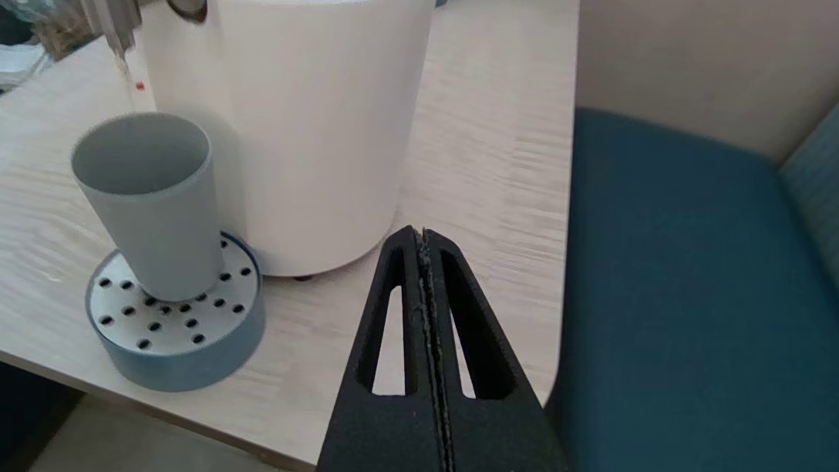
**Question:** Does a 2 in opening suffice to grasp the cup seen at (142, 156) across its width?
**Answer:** No.

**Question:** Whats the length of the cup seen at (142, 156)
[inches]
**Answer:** Around 4.8 in.

